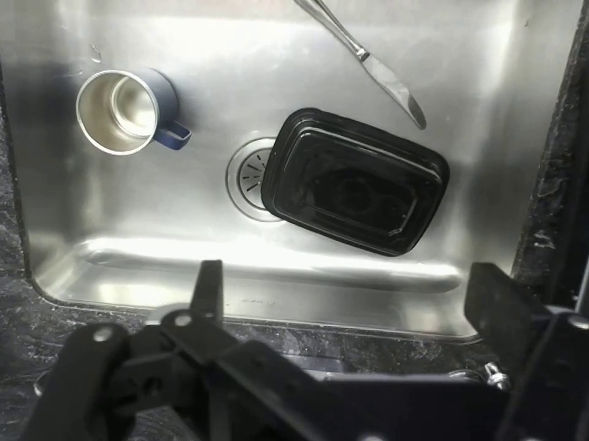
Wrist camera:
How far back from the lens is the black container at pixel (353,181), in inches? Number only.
21.6

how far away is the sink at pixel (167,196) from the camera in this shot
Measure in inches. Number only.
23.7

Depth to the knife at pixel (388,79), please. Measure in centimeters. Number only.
54.0

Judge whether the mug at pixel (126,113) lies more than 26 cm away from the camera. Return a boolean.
True

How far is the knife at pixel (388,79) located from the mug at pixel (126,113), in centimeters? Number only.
31.2

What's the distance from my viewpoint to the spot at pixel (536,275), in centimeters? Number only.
48.2

